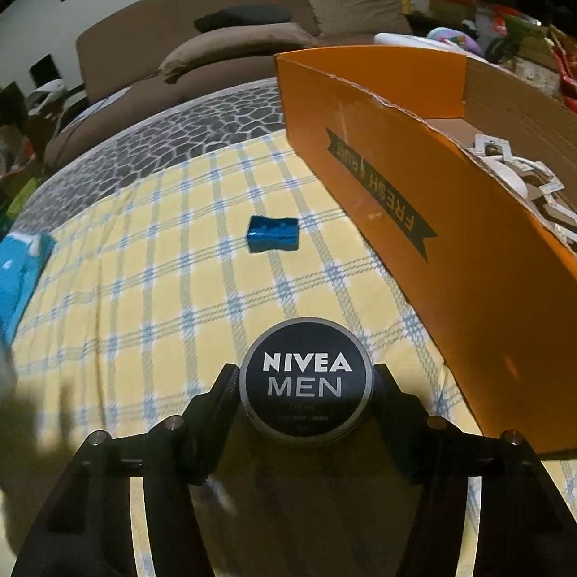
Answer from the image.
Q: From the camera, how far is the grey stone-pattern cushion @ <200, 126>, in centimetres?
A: 30.0 cm
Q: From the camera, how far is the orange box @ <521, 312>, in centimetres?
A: 6.3 cm
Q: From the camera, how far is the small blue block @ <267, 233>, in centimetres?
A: 16.7 cm
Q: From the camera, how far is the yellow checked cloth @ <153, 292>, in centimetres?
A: 16.2 cm
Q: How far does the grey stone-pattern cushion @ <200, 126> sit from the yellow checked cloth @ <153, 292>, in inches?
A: 10.6 in
